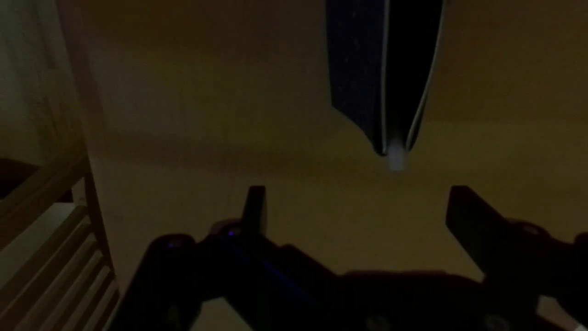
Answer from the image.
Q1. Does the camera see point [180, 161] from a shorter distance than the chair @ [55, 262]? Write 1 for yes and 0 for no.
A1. 1

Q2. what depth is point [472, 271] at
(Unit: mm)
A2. 458 mm

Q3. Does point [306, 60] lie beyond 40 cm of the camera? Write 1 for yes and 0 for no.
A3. 0

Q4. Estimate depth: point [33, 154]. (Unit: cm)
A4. 124.2 cm

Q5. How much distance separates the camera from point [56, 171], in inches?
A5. 20.9 in

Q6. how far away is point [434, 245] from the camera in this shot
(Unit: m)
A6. 0.429 m

